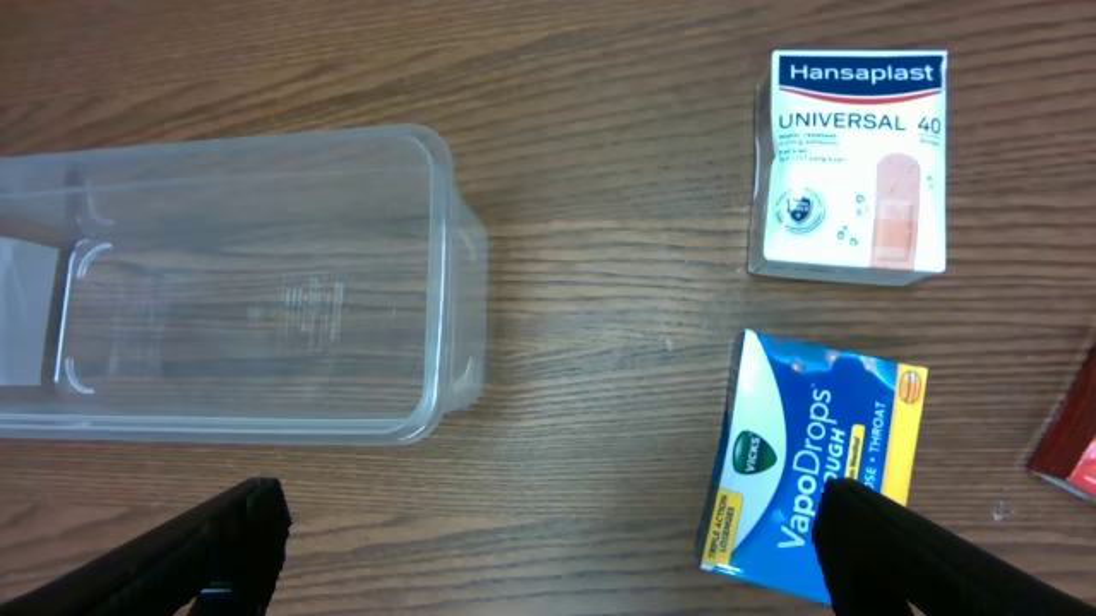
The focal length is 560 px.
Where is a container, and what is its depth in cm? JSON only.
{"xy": [245, 274], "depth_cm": 35.2}
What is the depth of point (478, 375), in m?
0.305
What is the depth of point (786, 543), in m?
0.245
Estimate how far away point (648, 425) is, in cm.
29.4
